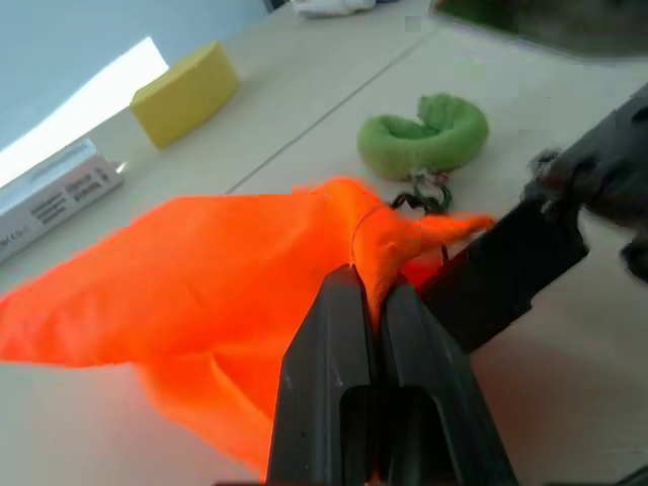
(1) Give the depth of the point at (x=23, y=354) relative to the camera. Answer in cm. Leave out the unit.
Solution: 16.3
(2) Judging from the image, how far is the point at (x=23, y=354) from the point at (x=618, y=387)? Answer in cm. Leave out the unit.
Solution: 21.4
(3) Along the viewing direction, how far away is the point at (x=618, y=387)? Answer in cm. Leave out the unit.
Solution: 11.3
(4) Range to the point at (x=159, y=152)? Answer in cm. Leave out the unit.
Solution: 40.5
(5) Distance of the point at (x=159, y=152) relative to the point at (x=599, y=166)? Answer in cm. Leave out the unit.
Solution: 40.0
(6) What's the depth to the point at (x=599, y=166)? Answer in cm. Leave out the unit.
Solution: 8.5
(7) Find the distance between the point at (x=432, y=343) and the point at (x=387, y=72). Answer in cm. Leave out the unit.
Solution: 31.2
